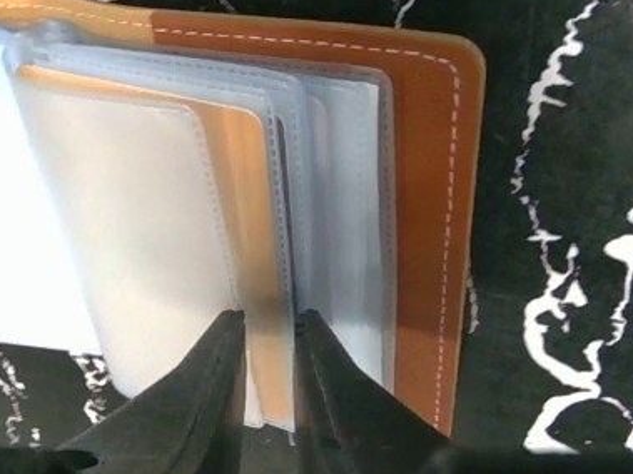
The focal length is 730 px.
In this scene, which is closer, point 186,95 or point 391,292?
point 186,95

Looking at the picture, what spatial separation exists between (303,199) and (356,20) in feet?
0.110

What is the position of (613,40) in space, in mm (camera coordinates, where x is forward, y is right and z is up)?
(116, 47, 31)

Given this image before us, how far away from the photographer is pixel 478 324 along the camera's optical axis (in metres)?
0.163

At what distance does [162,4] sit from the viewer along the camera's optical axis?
0.134 metres

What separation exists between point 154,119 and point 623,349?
0.352 feet

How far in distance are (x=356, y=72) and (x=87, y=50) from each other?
1.96 inches

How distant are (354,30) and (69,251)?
0.086 m

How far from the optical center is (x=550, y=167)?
0.133 metres

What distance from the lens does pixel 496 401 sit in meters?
0.177

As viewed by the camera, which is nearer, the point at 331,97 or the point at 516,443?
the point at 331,97

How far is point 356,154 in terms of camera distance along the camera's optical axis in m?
0.131

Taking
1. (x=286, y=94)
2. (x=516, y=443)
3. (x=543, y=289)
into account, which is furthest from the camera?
(x=516, y=443)

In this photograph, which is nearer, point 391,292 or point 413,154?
point 413,154

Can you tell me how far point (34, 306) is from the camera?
0.621 ft

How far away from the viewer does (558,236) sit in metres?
0.142

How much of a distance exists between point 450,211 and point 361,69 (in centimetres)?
3.4

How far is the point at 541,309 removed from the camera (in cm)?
15.5

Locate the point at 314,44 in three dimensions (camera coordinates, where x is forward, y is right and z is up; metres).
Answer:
(0.124, 0.000, 0.033)

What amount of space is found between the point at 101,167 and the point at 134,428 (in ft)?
0.247

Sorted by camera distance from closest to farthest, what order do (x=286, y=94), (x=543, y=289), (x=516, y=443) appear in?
(x=286, y=94)
(x=543, y=289)
(x=516, y=443)

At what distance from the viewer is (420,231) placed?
145 millimetres

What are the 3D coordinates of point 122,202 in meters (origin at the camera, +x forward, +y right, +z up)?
(0.150, -0.041, 0.007)
